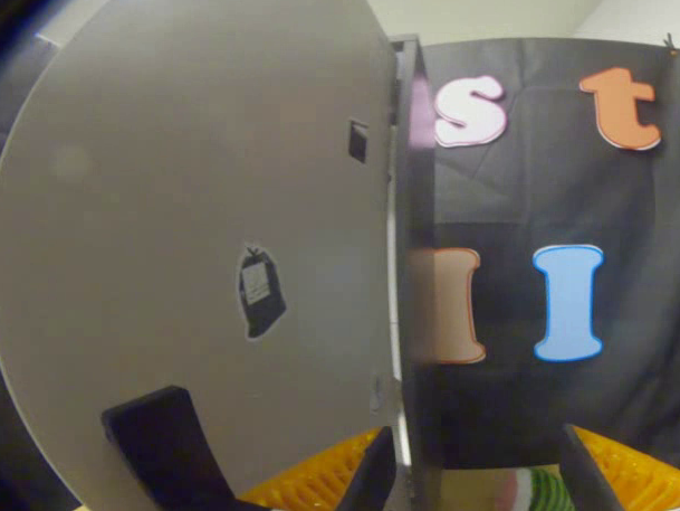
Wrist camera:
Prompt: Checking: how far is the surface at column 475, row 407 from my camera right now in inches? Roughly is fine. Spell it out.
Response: Twenty-nine inches.

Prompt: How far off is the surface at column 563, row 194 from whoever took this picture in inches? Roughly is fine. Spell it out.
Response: Twenty-four inches.

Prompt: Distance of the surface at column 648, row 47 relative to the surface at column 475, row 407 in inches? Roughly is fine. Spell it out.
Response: Forty-two inches.

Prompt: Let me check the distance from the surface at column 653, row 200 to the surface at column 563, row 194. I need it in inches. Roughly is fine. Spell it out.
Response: Seven inches.

